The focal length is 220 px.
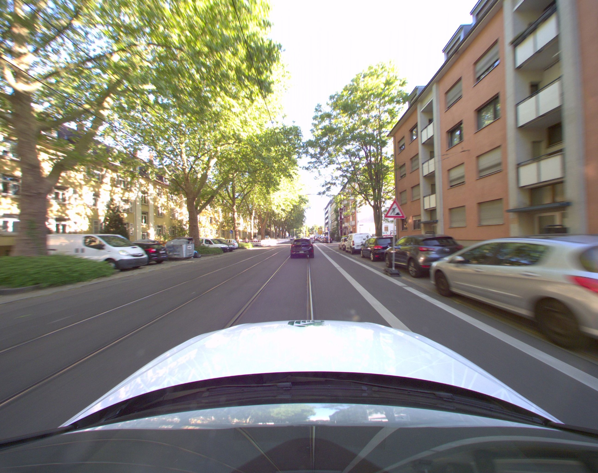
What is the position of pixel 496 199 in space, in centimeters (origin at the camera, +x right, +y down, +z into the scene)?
(1101, -202, 1277)

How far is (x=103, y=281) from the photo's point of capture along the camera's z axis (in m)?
9.11

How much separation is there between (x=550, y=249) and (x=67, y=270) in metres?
13.2

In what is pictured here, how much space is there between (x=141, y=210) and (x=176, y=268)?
24.0 m

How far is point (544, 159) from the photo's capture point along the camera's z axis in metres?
9.77

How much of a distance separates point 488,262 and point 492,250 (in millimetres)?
264

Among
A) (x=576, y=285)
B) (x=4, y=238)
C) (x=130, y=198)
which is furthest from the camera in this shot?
(x=130, y=198)

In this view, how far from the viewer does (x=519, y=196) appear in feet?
36.3

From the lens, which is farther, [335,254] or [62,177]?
[335,254]

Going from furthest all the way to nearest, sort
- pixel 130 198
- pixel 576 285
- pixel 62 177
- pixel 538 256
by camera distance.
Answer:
1. pixel 130 198
2. pixel 62 177
3. pixel 538 256
4. pixel 576 285

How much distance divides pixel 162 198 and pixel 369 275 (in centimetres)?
3719

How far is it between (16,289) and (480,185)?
2136 centimetres

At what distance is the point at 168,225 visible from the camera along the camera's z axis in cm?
3675

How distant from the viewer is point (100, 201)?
977 inches

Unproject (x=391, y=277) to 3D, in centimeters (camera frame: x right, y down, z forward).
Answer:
(323, 152, 816)

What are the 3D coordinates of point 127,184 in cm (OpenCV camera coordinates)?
(-2230, -632, 2843)

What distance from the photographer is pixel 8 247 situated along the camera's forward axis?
1689cm

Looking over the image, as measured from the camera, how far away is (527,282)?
11.5ft

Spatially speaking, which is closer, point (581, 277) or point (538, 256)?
point (581, 277)

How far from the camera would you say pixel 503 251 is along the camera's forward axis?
13.5 feet

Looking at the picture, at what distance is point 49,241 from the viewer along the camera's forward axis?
9.26 metres

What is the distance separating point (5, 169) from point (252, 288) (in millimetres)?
24114

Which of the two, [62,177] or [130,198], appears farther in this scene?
[130,198]
